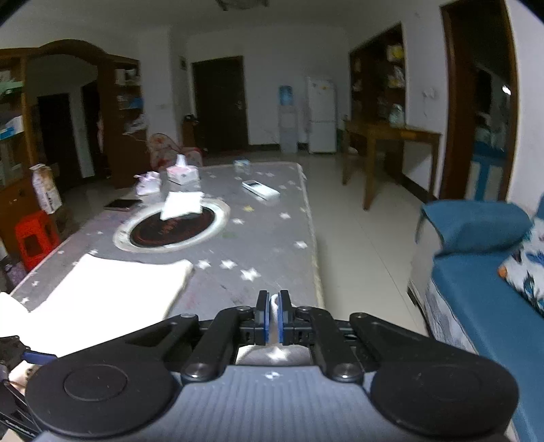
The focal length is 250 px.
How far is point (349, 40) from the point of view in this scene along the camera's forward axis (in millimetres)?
3653

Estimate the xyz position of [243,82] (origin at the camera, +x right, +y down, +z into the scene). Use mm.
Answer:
(-558, -3000, 4272)

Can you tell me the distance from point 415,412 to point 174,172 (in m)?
1.00

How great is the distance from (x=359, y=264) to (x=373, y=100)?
144.40 inches

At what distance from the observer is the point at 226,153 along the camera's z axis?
186.38 inches

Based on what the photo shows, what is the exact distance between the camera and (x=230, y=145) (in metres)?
4.83

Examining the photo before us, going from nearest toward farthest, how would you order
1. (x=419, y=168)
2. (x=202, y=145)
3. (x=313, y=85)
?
(x=419, y=168) < (x=313, y=85) < (x=202, y=145)

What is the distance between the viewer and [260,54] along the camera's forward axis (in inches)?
156.79

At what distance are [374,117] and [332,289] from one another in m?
3.85

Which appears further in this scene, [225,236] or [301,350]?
[225,236]

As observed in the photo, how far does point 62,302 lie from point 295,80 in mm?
5042

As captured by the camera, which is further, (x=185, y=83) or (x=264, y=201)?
(x=185, y=83)

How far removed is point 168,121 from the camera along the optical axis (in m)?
3.79

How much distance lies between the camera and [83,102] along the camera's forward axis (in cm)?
337.8

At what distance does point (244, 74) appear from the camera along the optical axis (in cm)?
419.2

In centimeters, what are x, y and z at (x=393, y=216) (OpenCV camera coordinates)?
(110.6, -17.6, 211.6)

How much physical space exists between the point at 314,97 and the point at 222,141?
202.5 cm

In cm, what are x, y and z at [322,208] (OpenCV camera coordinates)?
(46.7, -24.4, 230.3)

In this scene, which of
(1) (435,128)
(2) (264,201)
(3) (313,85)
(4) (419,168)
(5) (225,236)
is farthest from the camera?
(3) (313,85)

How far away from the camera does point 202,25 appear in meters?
3.57

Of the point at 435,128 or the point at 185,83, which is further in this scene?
the point at 185,83

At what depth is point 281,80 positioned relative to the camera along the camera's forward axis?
13.867 ft

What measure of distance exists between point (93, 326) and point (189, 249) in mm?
253
